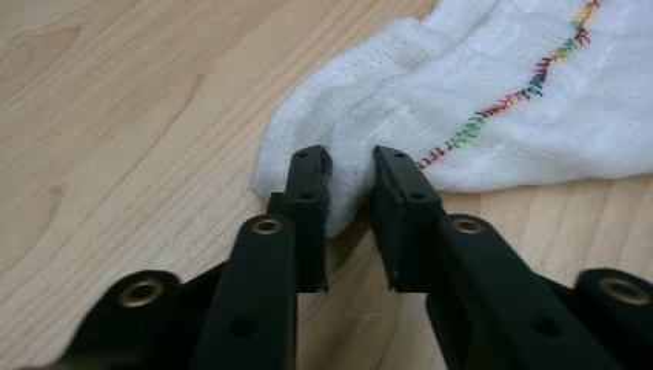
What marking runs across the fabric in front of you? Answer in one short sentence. A line of multicoloured stitching runs across it.
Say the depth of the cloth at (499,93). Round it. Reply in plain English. About 11 centimeters from the camera.
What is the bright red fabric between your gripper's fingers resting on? The fabric between my fingers is white, not red, and it rests on a wooden-looking surface.
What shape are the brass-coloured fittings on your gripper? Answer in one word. Round
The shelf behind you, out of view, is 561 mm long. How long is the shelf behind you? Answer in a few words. 561 mm long
